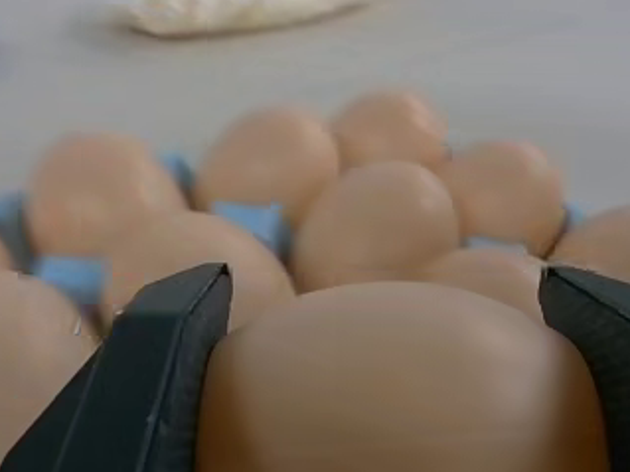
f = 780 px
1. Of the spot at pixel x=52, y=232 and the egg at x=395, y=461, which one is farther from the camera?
The spot at pixel x=52, y=232
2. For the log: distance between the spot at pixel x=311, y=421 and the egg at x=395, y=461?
0.9 centimetres
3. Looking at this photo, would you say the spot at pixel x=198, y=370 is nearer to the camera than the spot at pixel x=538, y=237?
Yes
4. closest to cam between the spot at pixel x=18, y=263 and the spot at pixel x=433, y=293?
The spot at pixel x=433, y=293
